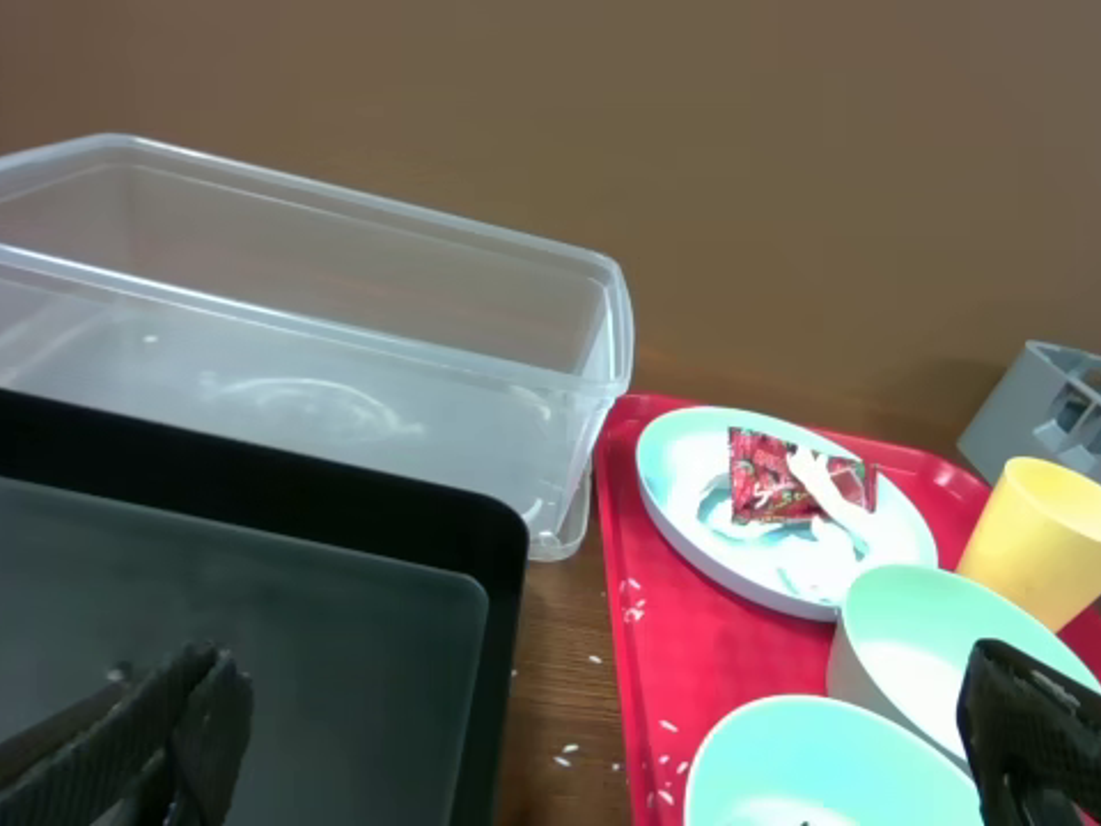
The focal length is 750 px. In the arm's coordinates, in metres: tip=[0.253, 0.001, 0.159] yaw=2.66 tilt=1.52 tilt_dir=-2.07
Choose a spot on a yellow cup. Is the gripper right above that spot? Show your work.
Yellow cup: pixel (1058, 540)
Spot straight below the gripper: below the image
Error right in the image ≈ 0.259 m
Error up in the image ≈ 0.222 m
Image right, in the arm's axes = (cos(yaw), sin(yaw)) = (cos(2.66), sin(2.66)) = (-0.886, 0.463)
Image up, in the arm's axes = (-sin(yaw), cos(yaw)) = (-0.463, -0.886)
Move = error right × image right + error up × image up = 0.259 × (-0.886, 0.463) + 0.222 × (-0.463, -0.886) = (-0.332, -0.077) m
Goal = tip + move = (0.253, 0.001) + (-0.332, -0.077) = (-0.079, -0.076) m
Distance to move = √((-0.332)² + (-0.077)²) = 0.341 m
Lined up (within 0.02 m)? 0.341 ≥ 0.02, so no
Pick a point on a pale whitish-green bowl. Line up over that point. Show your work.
Pale whitish-green bowl: pixel (803, 760)
Spot straight below the gripper: below the image
Error right in the image ≈ 0.114 m
Error up in the image ≈ 0.107 m
Image right, in the arm's axes = (cos(yaw), sin(yaw)) = (cos(2.66), sin(2.66)) = (-0.886, 0.463)
Image up, in the arm's axes = (-sin(yaw), cos(yaw)) = (-0.463, -0.886)
Move = error right × image right + error up × image up = 0.114 × (-0.886, 0.463) + 0.107 × (-0.463, -0.886) = (-0.151, -0.042) m
Goal = tip + move = (0.253, 0.001) + (-0.151, -0.042) = (0.102, -0.041) m
Distance to move = √((-0.151)² + (-0.042)²) = 0.157 m
Lined up already (within 0.02 m)? 0.157 ≥ 0.02, so no
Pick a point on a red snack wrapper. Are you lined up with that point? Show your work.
Red snack wrapper: pixel (769, 494)
Spot straight below the gripper: below the image
Error right in the image ≈ 0.132 m
Error up in the image ≈ 0.271 m
Image right, in the arm's axes = (cos(yaw), sin(yaw)) = (cos(2.66), sin(2.66)) = (-0.886, 0.463)
Image up, in the arm's axes = (-sin(yaw), cos(yaw)) = (-0.463, -0.886)
Move = error right × image right + error up × image up = 0.132 × (-0.886, 0.463) + 0.271 × (-0.463, -0.886) = (-0.242, -0.179) m
Goal = tip + move = (0.253, 0.001) + (-0.242, -0.179) = (0.011, -0.178) m
Distance to move = √((-0.242)² + (-0.179)²) = 0.301 m
Lined up (within 0.02 m)? 0.301 ≥ 0.02, so no
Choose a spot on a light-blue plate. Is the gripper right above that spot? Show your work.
Light-blue plate: pixel (790, 570)
Spot straight below the gripper: below the image
Error right in the image ≈ 0.146 m
Error up in the image ≈ 0.239 m
Image right, in the arm's axes = (cos(yaw), sin(yaw)) = (cos(2.66), sin(2.66)) = (-0.886, 0.463)
Image up, in the arm's axes = (-sin(yaw), cos(yaw)) = (-0.463, -0.886)
Move = error right × image right + error up × image up = 0.146 × (-0.886, 0.463) + 0.239 × (-0.463, -0.886) = (-0.240, -0.144) m
Goal = tip + move = (0.253, 0.001) + (-0.240, -0.144) = (0.013, -0.143) m
Distance to move = √((-0.240)² + (-0.144)²) = 0.280 m
Lined up (within 0.02 m)? 0.280 ≥ 0.02, so no
